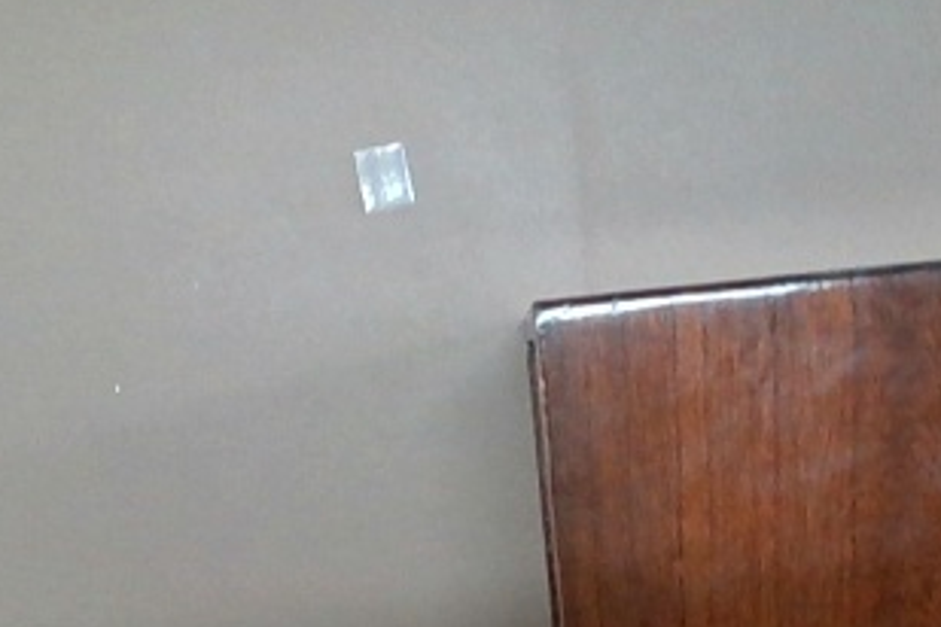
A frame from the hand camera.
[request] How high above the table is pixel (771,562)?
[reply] About 0.0 cm
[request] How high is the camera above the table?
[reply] About 36.2 cm
